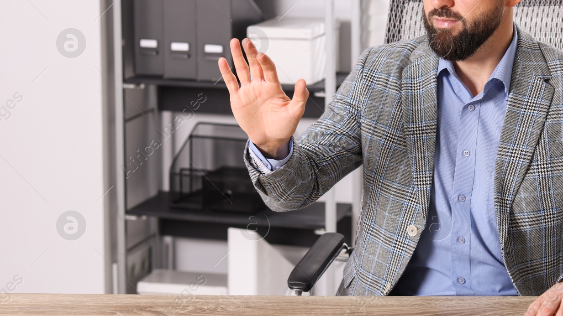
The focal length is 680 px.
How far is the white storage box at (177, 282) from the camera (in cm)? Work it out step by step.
Edge pixels: (137, 282), (227, 283)
True size ~ 35.7 cm
Size in pixels = sqrt((227 - 137)**2 + (283 - 282)**2) = 90 px
Distance from the camera = focal length * true size / size in pixels = 680 * 35.7 / 90 = 269.7 cm
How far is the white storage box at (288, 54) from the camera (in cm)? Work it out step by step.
Edge pixels: (246, 36), (324, 36)
True size ~ 27.1 cm
Size in pixels = 324 - 246 = 78 px
Distance from the camera = focal length * true size / size in pixels = 680 * 27.1 / 78 = 236.3 cm
